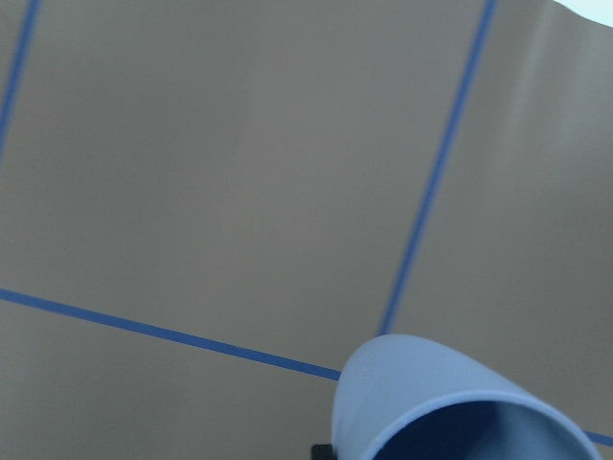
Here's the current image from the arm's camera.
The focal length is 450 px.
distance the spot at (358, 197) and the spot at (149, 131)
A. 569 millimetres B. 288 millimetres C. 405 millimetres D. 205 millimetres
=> D
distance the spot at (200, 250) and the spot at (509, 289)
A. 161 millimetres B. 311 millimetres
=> B
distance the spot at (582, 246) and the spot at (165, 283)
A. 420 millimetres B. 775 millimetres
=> A
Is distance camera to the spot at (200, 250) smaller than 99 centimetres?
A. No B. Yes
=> B
